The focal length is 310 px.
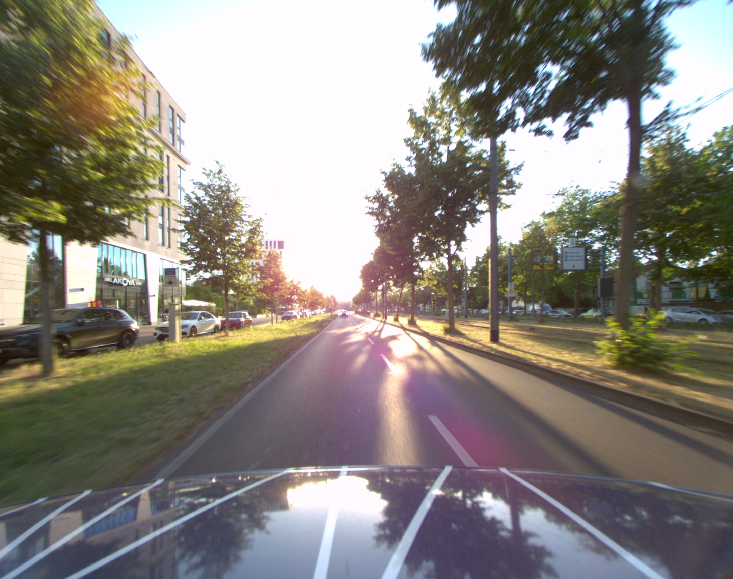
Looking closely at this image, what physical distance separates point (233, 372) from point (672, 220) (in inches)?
774

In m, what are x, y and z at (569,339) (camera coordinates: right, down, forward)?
(8.83, 2.28, 14.00)

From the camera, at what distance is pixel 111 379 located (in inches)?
251

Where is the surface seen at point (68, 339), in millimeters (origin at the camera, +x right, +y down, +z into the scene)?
(-8815, 1477, 8354)

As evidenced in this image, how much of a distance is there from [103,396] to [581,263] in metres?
37.8

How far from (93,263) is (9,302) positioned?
6.67m

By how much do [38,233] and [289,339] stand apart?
35.6 ft

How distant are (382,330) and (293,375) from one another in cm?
1487

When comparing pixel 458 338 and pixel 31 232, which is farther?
pixel 458 338

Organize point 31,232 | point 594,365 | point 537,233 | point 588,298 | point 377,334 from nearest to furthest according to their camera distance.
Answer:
point 31,232 → point 594,365 → point 377,334 → point 537,233 → point 588,298

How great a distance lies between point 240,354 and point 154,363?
2.44 meters

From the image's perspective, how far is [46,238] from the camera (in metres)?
6.37

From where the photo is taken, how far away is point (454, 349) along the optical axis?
1190 cm

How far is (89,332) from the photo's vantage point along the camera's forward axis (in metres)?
9.21

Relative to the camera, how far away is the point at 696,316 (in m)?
28.2

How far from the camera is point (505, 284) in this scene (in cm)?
3504

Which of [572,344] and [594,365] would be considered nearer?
[594,365]

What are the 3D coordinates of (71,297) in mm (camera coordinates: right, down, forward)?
(-20722, 557, 20074)

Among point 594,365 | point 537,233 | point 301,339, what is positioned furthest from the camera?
point 537,233

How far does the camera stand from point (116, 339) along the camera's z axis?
10167 mm

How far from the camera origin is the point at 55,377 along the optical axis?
19.3 ft

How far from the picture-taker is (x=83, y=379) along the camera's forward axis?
6203mm

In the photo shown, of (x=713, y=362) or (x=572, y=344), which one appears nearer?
(x=713, y=362)
